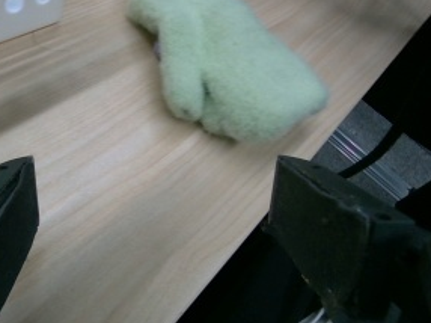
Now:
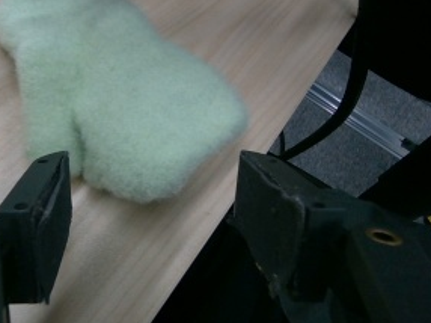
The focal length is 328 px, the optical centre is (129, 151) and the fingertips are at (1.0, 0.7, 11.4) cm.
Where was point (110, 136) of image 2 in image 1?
[235, 89]
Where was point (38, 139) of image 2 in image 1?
[179, 85]
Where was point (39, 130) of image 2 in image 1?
[180, 79]
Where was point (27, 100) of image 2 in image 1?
[170, 57]
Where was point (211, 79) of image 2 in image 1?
[300, 65]
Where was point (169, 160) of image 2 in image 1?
[279, 111]
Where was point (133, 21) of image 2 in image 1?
[247, 13]
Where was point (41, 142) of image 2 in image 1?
[178, 88]
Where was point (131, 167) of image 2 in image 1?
[250, 113]
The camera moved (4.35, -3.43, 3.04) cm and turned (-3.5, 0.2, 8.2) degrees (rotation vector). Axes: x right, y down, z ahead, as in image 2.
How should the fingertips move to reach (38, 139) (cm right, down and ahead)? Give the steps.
In image 1: (179, 85)
Lens distortion: small
Corrected for the turn = (179, 85) rotated by (3.5, -0.2, -8.2) degrees = (167, 57)
Parallax in x = 167 − 38 = 129 px
Pixels from centre = 167 − 129 = 38 px
Depth = (focal length × move right − pixels from centre × move ahead) / parallax = (328 × 4.35 − 38 × 3.04) / 129 = (1426.8 − 115.52) / 129 = 1311.28 / 129 = 10.2 cm
Right of the camera = (x − centre x) × depth / focal length = (38 − 129) × 10.2 / 328 = -2.8 cm
Down from the camera = (y − centre y) × depth / focal length = (139 − 151) × 10.2 / 328 = -0.4 cm
Offset = (right, down, depth) − fingertips = (-2.8, -0.4, 10.2) − (1.0, 0.7, 11.4) = (-3.8, -1.1, -1.2) cm
Between the fingers? maybe
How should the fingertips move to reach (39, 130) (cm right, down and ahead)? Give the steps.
In image 1: (180, 79)
Lens distortion: small
Corrected for the turn = (180, 79) rotated by (3.5, -0.2, -8.2) degrees = (167, 51)
Parallax in x = 167 − 39 = 128 px
Pixels from centre = 167 − 129 = 38 px
Depth = (focal length × move right − pixels from centre × move ahead) / parallax = (328 × 4.35 − 38 × 3.04) / 128 = (1426.8 − 115.52) / 128 = 1311.28 / 128 = 10.2 cm
Right of the camera = (x − centre x) × depth / focal length = (39 − 129) × 10.2 / 328 = -2.8 cm
Down from the camera = (y − centre y) × depth / focal length = (130 − 151) × 10.2 / 328 = -0.7 cm
Offset = (right, down, depth) − fingertips = (-2.8, -0.7, 10.2) − (1.0, 0.7, 11.4) = (-3.8, -1.4, -1.2) cm
Between the fingers? maybe
